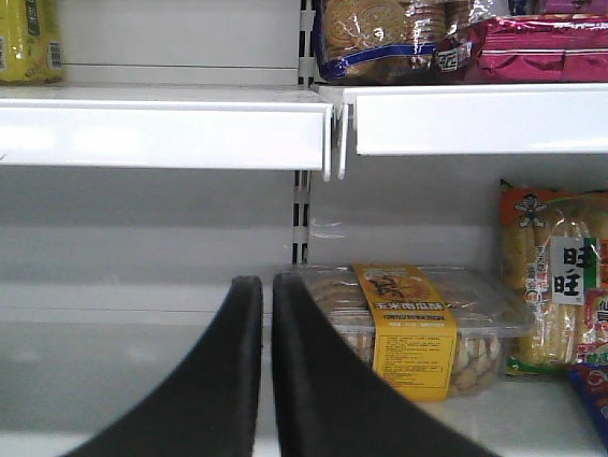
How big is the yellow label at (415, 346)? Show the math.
Physical size ≈ 15.0 cm
Endpoints: (398, 264), (426, 400)
Size in pixels = √((426 - 398)² + (400 - 264)²) = 139 px
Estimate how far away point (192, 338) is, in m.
0.634
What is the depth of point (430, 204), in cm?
62.5
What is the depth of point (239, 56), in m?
0.597
